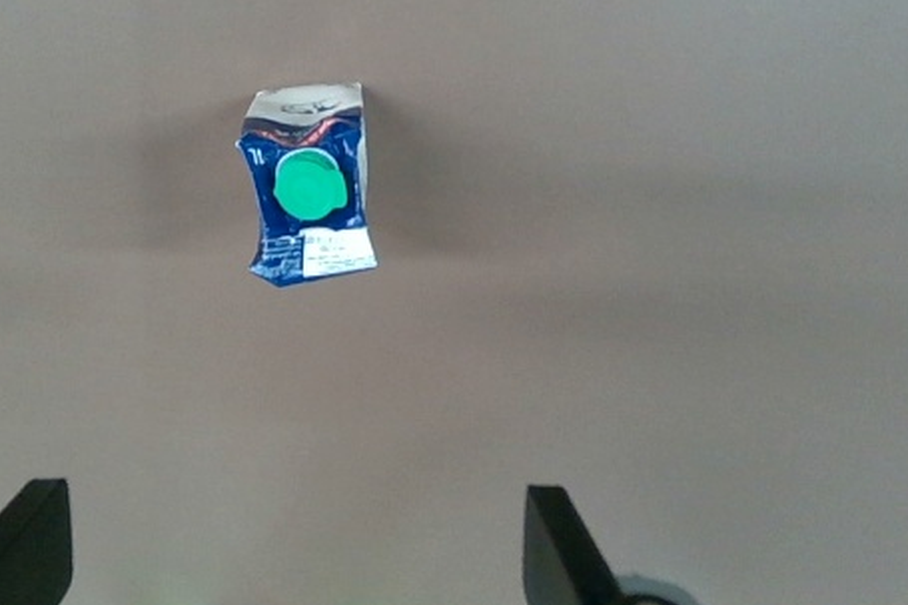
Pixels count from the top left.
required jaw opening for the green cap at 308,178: 3.3 cm
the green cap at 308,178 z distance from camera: 36.5 cm
